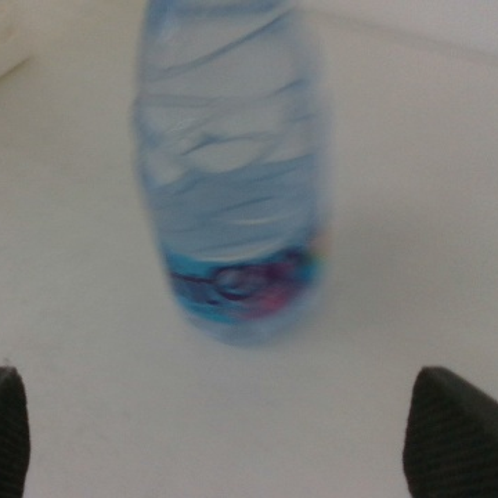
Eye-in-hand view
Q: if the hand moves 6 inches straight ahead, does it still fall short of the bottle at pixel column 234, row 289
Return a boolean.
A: false
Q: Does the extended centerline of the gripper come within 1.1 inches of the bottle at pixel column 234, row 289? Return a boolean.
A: true
